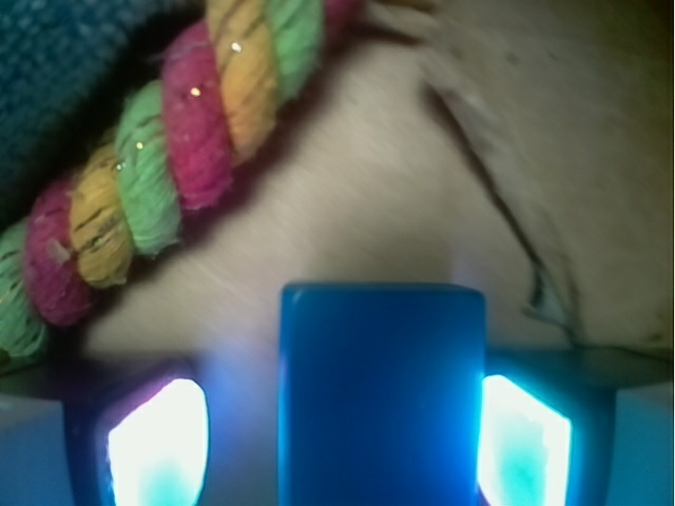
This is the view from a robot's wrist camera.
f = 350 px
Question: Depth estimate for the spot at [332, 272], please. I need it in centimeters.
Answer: That's 8.6 centimeters.

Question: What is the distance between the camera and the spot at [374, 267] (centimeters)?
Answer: Roughly 8.6 centimeters from the viewpoint.

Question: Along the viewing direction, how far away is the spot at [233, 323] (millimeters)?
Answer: The depth is 87 millimeters.

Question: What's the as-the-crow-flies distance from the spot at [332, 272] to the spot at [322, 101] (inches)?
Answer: About 1.7 inches, straight-line.

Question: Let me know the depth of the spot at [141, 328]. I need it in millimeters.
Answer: Roughly 87 millimeters from the viewpoint.

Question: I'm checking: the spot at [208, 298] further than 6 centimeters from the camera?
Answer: Yes.

